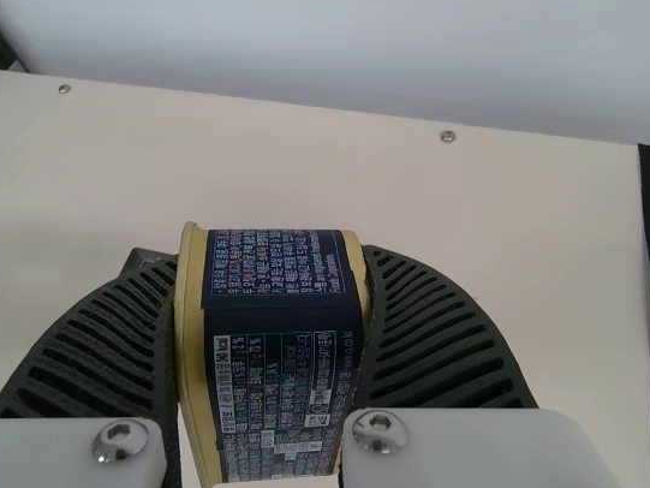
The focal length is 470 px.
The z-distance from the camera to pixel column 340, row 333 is 4.1 inches.
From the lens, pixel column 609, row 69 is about 16.9 inches away.
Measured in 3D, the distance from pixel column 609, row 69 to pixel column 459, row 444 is 18.7 inches.
